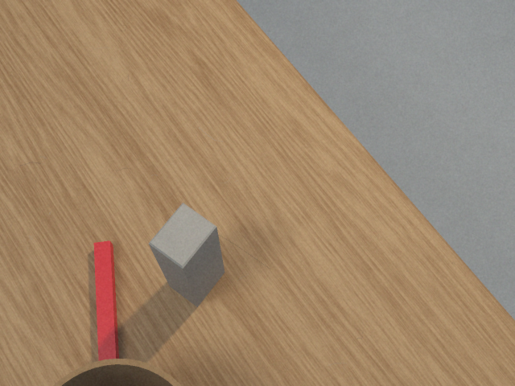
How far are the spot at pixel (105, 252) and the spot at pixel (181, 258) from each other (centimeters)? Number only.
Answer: 8.9
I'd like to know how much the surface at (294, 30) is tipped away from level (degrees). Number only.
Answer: 0
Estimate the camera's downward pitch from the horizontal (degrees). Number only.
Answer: 67
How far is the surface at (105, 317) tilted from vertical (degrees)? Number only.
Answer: 90
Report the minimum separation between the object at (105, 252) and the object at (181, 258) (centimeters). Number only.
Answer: 3.0
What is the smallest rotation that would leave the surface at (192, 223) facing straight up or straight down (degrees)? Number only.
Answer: 0
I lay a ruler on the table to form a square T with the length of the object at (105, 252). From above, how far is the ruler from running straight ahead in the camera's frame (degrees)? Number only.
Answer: 82
